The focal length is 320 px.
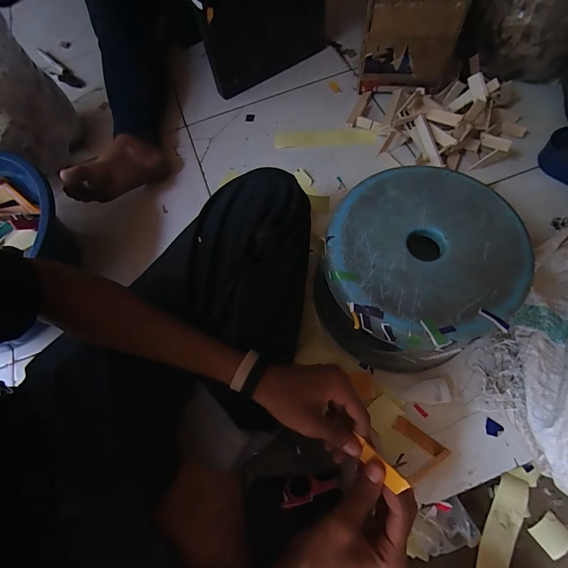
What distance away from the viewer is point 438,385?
0.442m

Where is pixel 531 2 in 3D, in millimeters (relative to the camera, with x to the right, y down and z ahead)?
(423, -482, 544)

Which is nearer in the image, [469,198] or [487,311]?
[487,311]

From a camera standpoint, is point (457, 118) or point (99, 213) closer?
point (457, 118)

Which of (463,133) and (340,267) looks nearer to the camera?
(340,267)

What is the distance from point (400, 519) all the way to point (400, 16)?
0.725m

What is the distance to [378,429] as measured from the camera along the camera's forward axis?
1.439 feet

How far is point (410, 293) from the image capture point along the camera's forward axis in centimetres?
34.7

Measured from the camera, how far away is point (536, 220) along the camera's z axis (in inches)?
21.24

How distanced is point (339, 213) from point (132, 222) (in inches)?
19.48

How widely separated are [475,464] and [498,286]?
249 millimetres

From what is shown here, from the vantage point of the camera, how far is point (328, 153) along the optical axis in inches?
24.84

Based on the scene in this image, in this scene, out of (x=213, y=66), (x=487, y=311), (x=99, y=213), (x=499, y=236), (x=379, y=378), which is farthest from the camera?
(x=213, y=66)

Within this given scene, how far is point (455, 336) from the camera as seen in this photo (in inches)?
12.87

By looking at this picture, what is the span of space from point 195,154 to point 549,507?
0.873 metres

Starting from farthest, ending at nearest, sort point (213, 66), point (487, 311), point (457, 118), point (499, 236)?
1. point (213, 66)
2. point (457, 118)
3. point (499, 236)
4. point (487, 311)

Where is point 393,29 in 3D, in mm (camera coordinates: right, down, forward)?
(192, -448, 558)

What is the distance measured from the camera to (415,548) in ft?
1.547

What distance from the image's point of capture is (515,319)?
1.383ft

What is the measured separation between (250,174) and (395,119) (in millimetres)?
339

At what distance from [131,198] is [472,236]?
0.593 meters

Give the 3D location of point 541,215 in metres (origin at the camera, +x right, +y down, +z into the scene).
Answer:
(0.438, -0.117, 0.541)

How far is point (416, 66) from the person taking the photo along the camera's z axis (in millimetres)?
598
